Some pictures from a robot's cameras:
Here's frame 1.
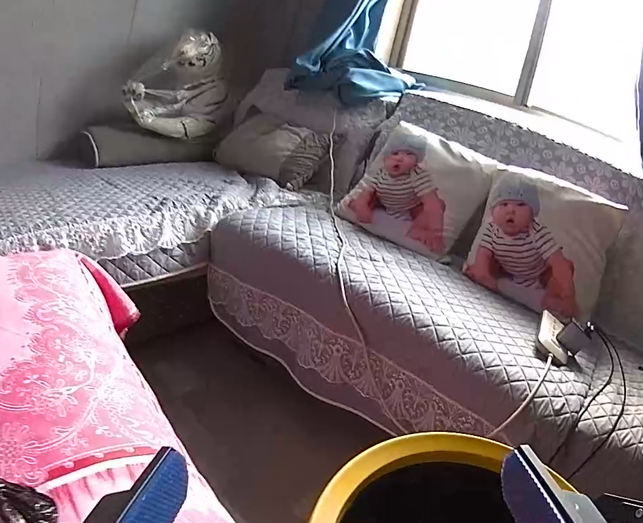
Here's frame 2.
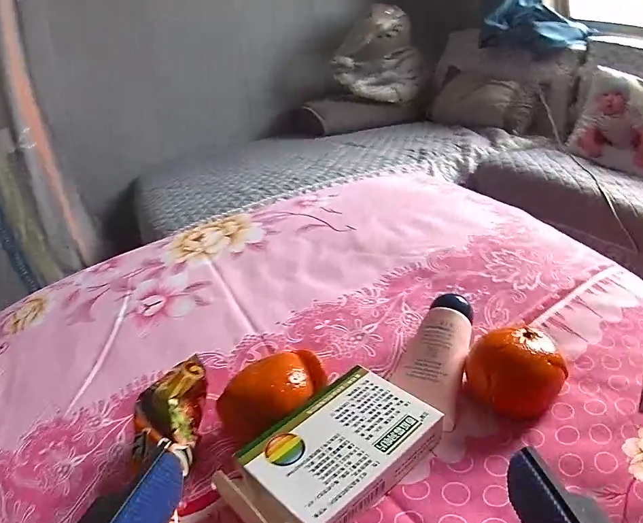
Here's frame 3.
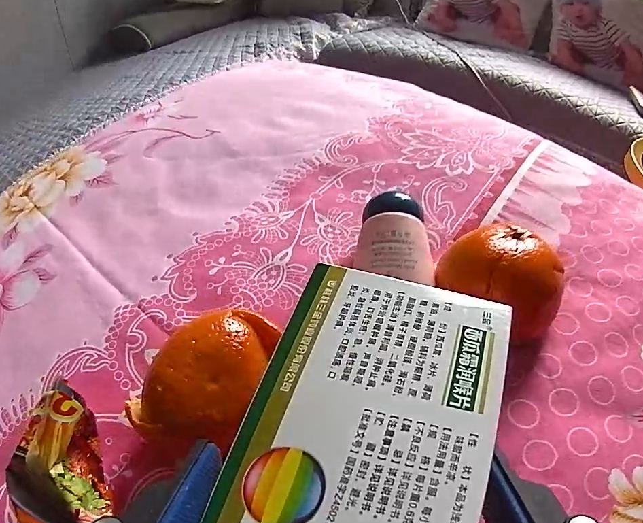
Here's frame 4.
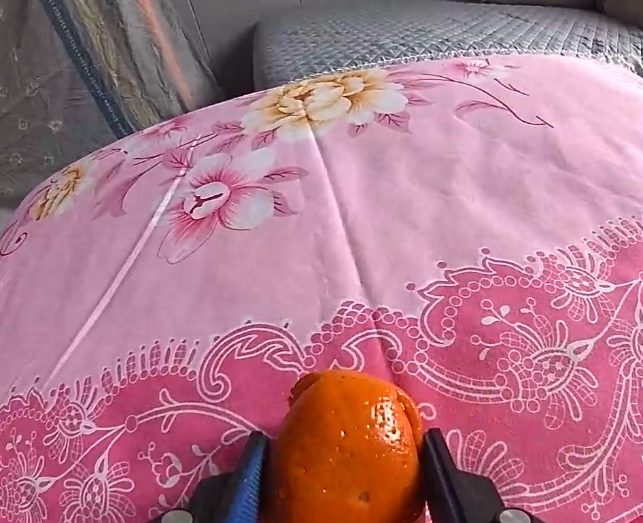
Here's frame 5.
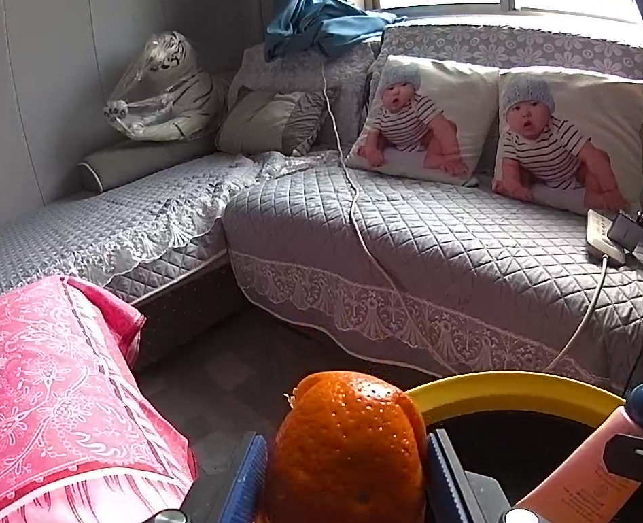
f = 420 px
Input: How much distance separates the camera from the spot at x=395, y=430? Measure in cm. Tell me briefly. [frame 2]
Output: Close to 19.9 centimeters.
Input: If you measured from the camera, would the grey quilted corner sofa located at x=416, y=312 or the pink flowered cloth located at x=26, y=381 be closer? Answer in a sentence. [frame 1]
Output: The pink flowered cloth is nearer the lens.
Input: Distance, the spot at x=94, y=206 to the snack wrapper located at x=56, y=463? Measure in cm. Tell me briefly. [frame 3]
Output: 23.0 centimeters or so.
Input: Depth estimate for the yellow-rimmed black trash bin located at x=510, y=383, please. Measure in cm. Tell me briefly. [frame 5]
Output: Roughly 25.6 centimeters.
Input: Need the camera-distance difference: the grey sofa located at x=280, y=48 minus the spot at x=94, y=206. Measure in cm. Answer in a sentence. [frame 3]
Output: It's 78.8 centimeters deeper.
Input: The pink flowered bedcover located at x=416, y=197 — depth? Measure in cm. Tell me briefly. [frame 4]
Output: 21.5 centimeters, roughly.
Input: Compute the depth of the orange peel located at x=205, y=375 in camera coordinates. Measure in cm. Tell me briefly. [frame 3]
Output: Roughly 14.4 centimeters from the viewpoint.
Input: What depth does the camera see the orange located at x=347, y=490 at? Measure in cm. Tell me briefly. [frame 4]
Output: Looks like 9.1 centimeters.
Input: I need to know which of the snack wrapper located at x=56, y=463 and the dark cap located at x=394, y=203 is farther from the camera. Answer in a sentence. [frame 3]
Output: It's the dark cap.
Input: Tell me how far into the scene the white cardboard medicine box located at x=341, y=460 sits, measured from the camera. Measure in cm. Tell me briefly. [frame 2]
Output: Depth: 18.6 centimeters.
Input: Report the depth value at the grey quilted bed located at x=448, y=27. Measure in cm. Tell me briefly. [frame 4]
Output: About 92.8 centimeters.
